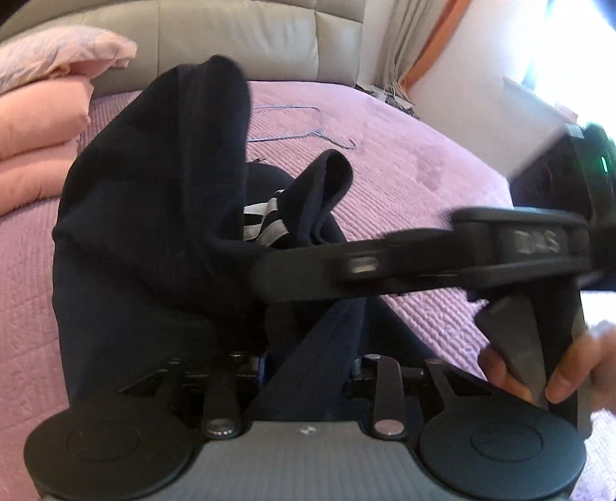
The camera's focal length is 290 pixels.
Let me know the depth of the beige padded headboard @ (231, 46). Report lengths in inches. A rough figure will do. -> About 28 inches.
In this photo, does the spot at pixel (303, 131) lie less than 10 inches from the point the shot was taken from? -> No.
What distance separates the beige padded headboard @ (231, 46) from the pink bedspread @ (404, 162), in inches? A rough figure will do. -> About 28 inches.
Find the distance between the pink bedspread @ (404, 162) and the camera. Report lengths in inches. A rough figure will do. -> About 23 inches.
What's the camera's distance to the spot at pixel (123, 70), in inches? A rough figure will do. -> About 22 inches.
